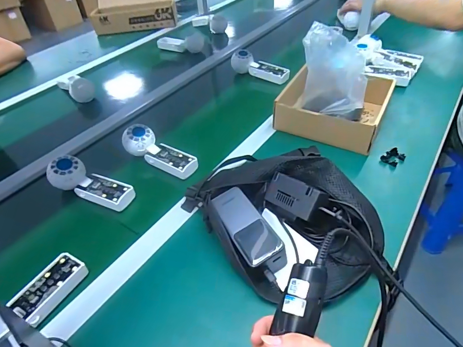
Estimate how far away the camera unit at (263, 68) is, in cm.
87.2
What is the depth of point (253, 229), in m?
0.43
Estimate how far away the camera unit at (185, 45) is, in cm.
108.1
